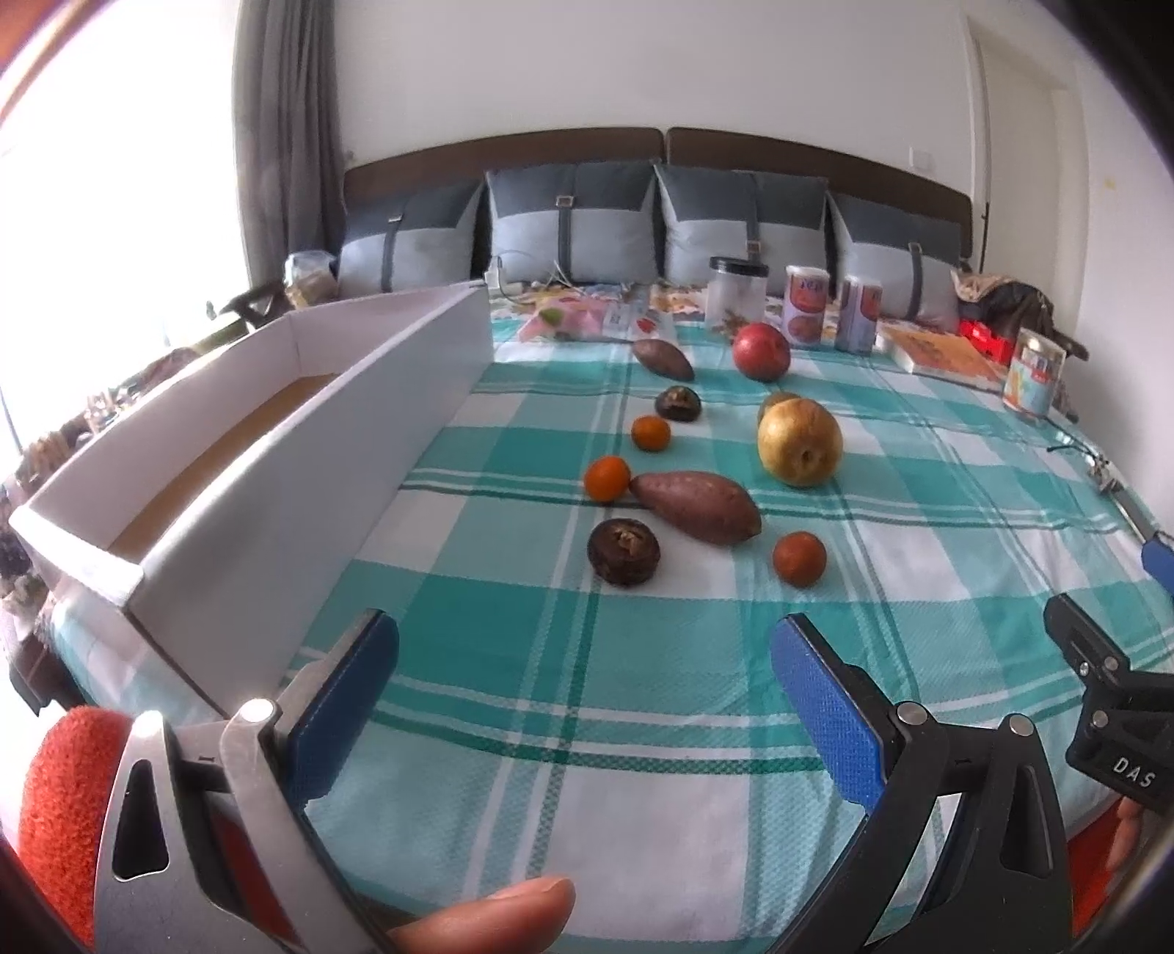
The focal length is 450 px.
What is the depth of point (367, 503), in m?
0.29
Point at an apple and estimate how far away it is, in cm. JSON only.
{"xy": [760, 346], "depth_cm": 45.6}
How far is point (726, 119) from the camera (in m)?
1.16
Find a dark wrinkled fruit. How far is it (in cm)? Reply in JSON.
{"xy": [621, 548], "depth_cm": 24.5}
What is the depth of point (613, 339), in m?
0.59
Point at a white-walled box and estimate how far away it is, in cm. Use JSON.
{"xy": [213, 518], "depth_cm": 15.0}
